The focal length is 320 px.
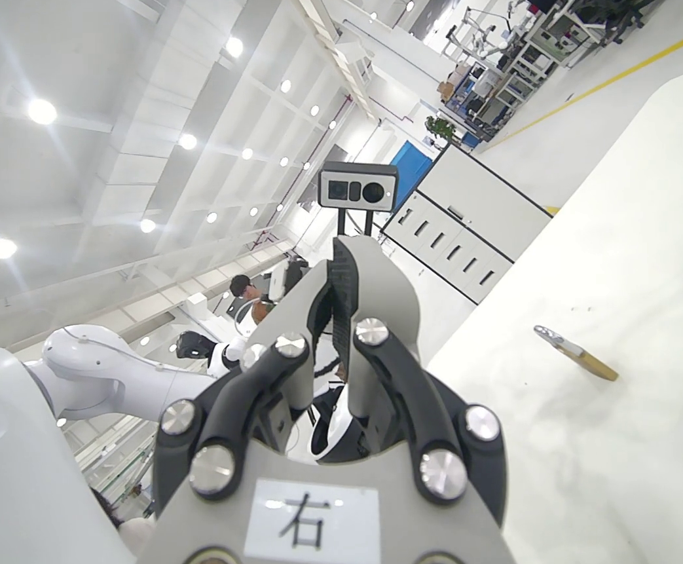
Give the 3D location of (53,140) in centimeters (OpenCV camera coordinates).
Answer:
(-270.2, -131.9, 250.2)

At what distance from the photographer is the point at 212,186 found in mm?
4781

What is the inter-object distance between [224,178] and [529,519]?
5.433 m

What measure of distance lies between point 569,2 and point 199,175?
5.479 meters

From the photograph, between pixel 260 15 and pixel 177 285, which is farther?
pixel 177 285

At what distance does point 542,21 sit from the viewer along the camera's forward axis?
421.7 cm

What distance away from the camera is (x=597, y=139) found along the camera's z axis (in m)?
2.428

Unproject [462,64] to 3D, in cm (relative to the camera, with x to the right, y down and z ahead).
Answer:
(230.9, -406.1, 558.5)

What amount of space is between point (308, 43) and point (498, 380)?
5.837 meters

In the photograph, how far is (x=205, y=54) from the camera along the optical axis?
316.0cm

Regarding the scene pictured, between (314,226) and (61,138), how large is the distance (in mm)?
4527

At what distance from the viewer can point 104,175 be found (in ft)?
10.157

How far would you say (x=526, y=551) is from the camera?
0.239 m

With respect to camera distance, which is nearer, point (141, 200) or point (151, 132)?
point (151, 132)

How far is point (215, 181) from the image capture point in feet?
15.610

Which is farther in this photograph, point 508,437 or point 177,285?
point 177,285

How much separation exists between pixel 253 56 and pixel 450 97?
12.116ft

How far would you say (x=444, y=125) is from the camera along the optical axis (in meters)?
5.999

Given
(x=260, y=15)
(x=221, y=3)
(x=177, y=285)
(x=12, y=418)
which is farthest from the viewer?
(x=177, y=285)

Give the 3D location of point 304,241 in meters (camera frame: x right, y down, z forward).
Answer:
(-0.733, -0.883, 6.667)

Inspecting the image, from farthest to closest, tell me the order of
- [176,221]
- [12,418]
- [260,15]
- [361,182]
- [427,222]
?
[176,221], [260,15], [427,222], [12,418], [361,182]

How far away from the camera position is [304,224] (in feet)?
21.985

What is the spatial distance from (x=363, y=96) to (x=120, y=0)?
15.580 feet
